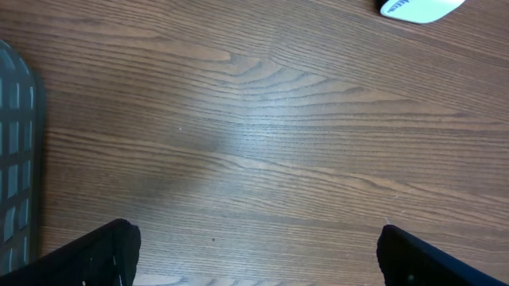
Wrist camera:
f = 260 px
**My fingers vs the grey slatted basket near (21,87): how far apart, left to right, in millimetres? Reply in plain English.**
Just about 202 mm left.

**if the hand moves 300 mm straight ahead, does it still fall short of the grey slatted basket near (21,87)**
No

